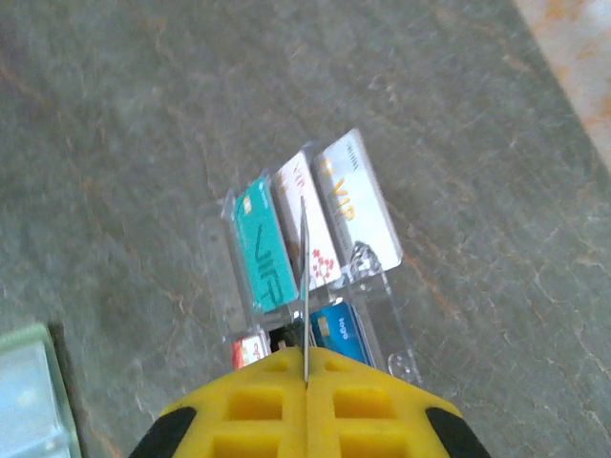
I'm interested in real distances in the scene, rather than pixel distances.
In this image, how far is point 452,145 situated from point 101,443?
1.279 feet

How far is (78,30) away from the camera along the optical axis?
35.0cm

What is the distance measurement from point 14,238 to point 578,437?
0.48 metres

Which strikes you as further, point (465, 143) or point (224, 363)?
point (465, 143)

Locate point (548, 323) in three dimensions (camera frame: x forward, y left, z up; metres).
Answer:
(0.335, -0.217, -0.089)

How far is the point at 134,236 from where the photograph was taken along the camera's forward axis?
298 millimetres

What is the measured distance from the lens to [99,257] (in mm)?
289

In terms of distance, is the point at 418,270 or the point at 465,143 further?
the point at 465,143

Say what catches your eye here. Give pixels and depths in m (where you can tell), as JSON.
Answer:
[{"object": "credit card", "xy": [321, 263], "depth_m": 0.232}, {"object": "clear card rack", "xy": [396, 329]}]

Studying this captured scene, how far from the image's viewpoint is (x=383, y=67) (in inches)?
15.65

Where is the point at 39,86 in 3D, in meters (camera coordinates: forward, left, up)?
(0.325, 0.238, 0.123)

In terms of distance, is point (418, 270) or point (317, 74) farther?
point (317, 74)

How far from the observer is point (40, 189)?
29.8 centimetres

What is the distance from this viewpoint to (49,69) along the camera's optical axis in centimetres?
33.2

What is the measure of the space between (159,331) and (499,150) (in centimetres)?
36.7

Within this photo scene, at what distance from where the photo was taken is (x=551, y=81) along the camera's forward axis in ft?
1.43

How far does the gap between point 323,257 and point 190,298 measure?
12.3 centimetres

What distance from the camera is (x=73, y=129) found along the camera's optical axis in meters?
0.32
